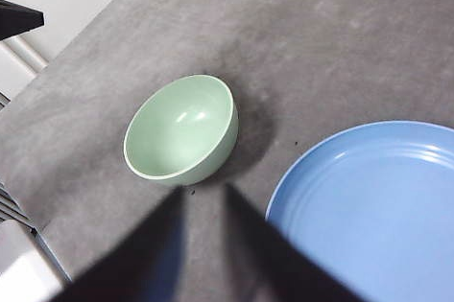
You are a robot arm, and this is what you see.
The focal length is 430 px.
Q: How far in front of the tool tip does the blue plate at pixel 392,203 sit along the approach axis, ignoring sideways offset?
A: About 19.1 cm along the axis.
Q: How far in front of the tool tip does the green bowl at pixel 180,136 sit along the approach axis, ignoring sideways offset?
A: About 36.2 cm along the axis.
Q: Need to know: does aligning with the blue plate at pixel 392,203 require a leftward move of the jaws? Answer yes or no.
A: no
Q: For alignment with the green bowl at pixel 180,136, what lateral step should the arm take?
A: Estimate: 2.6 cm left.
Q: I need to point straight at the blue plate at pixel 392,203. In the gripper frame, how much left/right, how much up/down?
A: It's 15.2 cm right and 13.7 cm down in the gripper's frame.
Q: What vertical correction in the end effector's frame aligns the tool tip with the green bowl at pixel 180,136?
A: In the gripper frame, the vertical correction needed to align with the green bowl at pixel 180,136 is 16.3 cm down.
